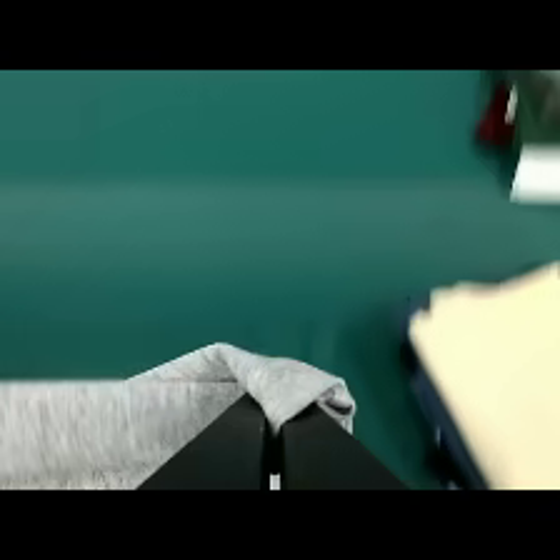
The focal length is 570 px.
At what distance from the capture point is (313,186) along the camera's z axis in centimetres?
70.8

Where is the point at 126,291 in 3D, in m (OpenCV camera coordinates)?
(-0.137, -0.023, 0.673)

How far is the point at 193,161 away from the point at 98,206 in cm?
12.9

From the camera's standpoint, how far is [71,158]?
70.0 cm

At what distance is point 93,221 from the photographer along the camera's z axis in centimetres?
69.4

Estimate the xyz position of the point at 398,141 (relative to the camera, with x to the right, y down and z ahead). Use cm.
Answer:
(19.0, -20.8, 70.1)

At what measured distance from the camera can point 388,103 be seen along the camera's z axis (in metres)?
0.707

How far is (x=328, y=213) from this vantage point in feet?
2.286

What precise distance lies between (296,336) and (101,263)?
9.60 inches

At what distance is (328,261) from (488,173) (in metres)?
0.234

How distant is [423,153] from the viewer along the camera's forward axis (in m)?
0.705

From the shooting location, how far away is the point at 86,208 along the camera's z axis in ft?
2.308

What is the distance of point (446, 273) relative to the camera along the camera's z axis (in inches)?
26.38

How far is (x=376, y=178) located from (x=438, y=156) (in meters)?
0.081

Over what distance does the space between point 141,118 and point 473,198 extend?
419 mm

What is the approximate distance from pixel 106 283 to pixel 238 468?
0.591 meters

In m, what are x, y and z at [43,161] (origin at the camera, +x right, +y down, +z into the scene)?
(-0.243, -0.183, 0.699)

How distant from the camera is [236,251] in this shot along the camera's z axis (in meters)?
0.675
